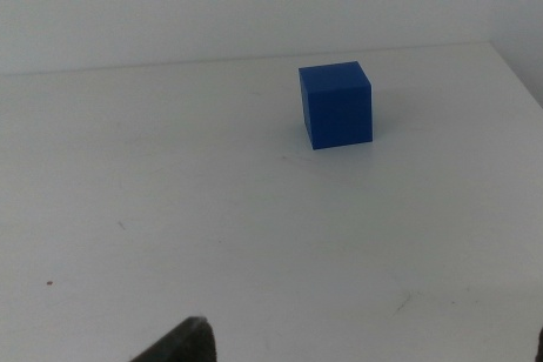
the blue cube at (337, 98) sideways distance from gripper: 0.7 inches left.
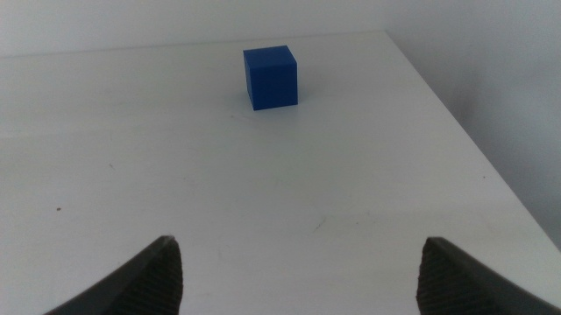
the blue cube at (272, 79) sideways distance from gripper: 0.7 inches left.
